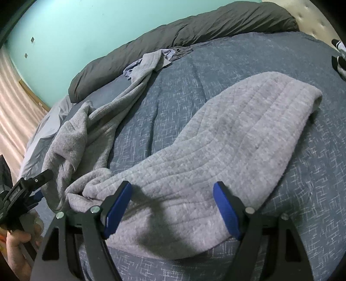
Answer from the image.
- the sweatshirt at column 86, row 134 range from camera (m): 0.215
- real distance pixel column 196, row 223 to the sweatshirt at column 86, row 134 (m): 0.235
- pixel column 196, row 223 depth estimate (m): 0.111
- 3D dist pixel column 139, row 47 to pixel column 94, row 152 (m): 0.710
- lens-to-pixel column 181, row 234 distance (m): 0.109
